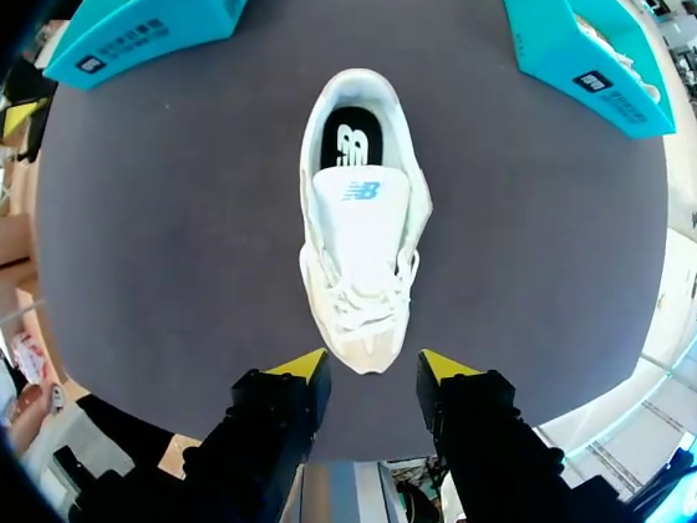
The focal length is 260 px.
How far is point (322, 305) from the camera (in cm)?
23.2
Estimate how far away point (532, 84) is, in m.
0.279
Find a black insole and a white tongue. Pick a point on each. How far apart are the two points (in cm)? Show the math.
Black insole: at (352, 130), depth ~ 22.5 cm
White tongue: at (364, 201), depth ~ 18.5 cm
Difference across the image ~ 7.9 cm
Depth difference = 22.5 - 18.5 = 4.0 cm
Total distance = sqrt(difference across the image**2 + depth difference**2) = sqrt(7.9**2 + 4.0**2) = 8.9 cm
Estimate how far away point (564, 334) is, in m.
0.356
